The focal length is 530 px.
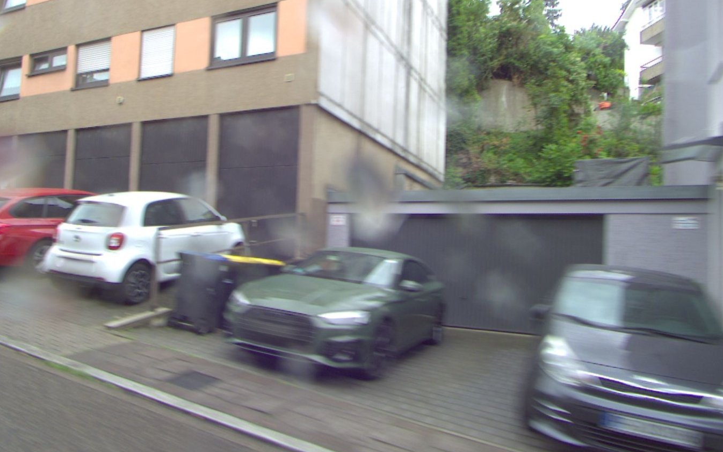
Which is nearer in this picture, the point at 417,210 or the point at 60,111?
the point at 417,210

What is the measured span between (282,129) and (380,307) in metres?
6.68

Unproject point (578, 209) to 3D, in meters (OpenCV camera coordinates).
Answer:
(3.88, -0.28, 9.90)

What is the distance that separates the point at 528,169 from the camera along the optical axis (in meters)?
23.4

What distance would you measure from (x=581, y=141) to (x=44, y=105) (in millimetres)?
19800

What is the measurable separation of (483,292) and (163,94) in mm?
8872

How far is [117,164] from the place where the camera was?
13.4 m

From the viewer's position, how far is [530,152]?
83.6 feet

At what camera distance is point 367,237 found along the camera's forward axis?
11538mm

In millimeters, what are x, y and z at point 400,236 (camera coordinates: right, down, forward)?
(813, 217, 11269)

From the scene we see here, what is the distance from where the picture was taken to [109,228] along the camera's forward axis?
24.2 feet

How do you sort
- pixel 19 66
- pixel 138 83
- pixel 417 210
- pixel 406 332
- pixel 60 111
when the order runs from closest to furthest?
1. pixel 406 332
2. pixel 417 210
3. pixel 138 83
4. pixel 60 111
5. pixel 19 66

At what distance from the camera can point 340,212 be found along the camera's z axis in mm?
11684

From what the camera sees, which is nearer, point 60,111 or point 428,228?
point 428,228

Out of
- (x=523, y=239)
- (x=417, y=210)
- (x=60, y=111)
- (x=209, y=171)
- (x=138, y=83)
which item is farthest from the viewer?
(x=60, y=111)

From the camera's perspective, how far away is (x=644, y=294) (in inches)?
215

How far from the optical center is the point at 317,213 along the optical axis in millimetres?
11317

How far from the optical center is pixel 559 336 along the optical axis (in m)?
4.78

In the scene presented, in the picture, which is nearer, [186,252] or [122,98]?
[186,252]

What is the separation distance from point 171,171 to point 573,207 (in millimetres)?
8982

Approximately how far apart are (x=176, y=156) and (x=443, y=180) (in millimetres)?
11821

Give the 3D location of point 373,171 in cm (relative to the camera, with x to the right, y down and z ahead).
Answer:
(30, -140, 1428)

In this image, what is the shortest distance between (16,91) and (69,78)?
4924 mm
